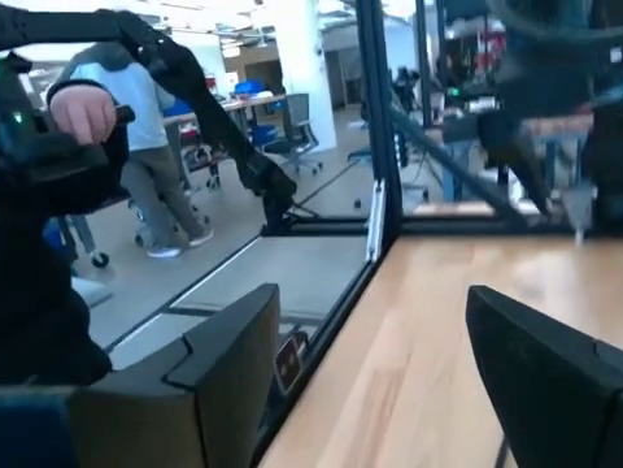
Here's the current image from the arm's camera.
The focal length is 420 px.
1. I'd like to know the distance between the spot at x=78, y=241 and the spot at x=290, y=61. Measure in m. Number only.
3.04
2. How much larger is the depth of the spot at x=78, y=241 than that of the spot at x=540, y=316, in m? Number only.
3.36
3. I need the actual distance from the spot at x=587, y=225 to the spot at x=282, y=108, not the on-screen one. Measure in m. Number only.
4.75
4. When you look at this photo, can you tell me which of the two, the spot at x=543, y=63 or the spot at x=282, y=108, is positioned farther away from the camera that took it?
spot at x=282, y=108
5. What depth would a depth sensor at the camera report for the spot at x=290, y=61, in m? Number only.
4.98
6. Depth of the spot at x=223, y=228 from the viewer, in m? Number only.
3.96
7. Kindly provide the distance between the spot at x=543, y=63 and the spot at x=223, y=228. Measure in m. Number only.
3.81
